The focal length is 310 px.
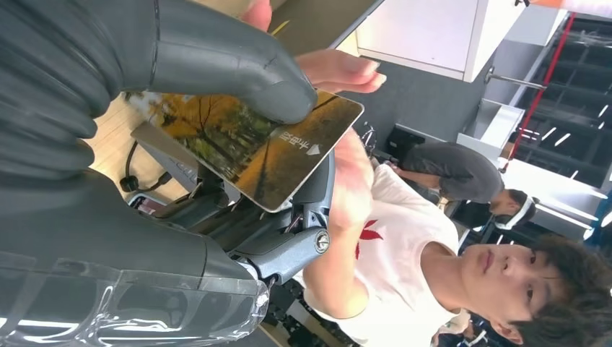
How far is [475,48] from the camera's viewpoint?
49.8 centimetres

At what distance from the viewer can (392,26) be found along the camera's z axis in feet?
1.842

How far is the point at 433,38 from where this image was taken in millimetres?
531

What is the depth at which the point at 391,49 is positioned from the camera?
0.598 m

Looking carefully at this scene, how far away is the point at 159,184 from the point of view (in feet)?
1.494

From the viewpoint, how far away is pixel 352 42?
620mm

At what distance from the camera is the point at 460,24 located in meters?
0.487
